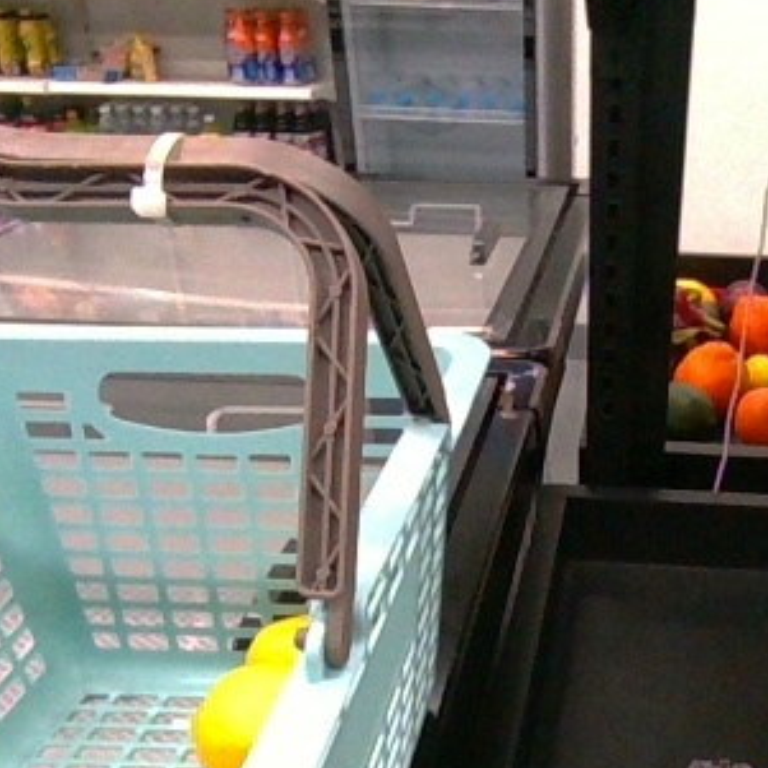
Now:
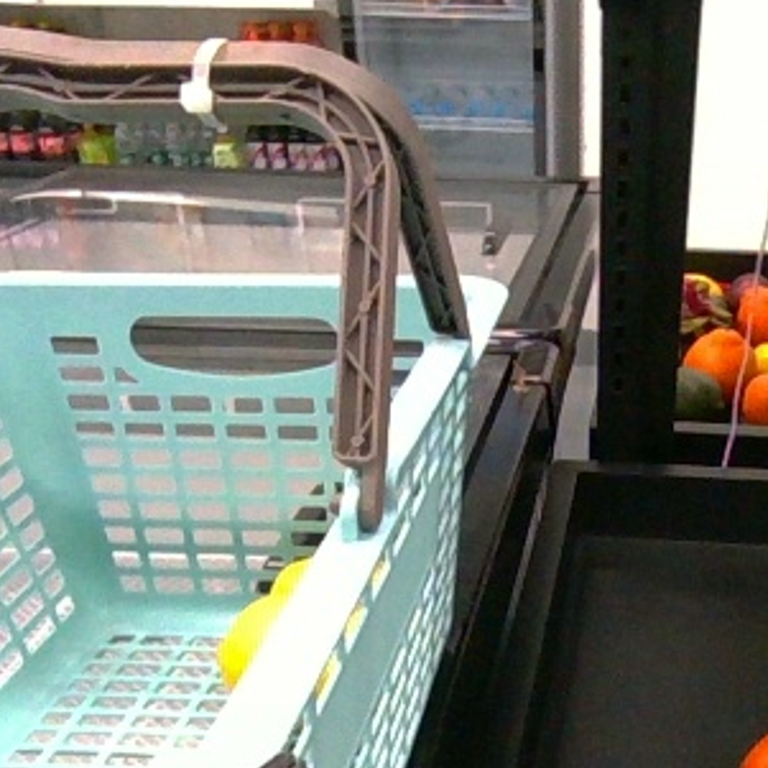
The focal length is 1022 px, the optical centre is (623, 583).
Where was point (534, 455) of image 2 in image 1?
[524, 478]
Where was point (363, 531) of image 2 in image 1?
[330, 669]
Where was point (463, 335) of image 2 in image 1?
[441, 418]
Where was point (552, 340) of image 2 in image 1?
[540, 360]
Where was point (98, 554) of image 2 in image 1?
[69, 612]
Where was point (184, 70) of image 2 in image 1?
[136, 169]
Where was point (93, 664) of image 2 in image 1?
[64, 727]
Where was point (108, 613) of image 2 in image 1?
[81, 671]
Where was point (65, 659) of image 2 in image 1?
[36, 722]
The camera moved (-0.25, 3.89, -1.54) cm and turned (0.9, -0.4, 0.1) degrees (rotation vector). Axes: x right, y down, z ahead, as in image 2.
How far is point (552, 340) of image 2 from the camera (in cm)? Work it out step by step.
Match in image 1: (540, 360)
Lens distortion: small
Corrected for the turn = (540, 360) rotated by (-0.9, 0.4, -0.1) degrees = (547, 377)
Disparity in y = 377 - 340 = 37 px
Pixels from centre = 377 - 583 = -206 px
Depth = (focal length * move down - pixels from centre * move ahead) / disparity = (1022 * 3.89 - (-206) * (-1.54)) / 37 = (3975.58 - 317.24) / 37 = 3658.34 / 37 = 98.9 cm
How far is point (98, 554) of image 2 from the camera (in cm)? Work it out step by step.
Match in image 1: (69, 612)
Lens distortion: small
Corrected for the turn = (69, 612) rotated by (-0.9, 0.4, -0.1) degrees = (78, 629)
Disparity in y = 629 - 554 = 75 px
Pixels from centre = 629 - 583 = 46 px
Depth = (focal length * move down - pixels from centre * move ahead) / disparity = (1022 * 3.89 - 46 * (-1.54)) / 75 = (3975.58 - (-70.84)) / 75 = 4046.42 / 75 = 54.0 cm
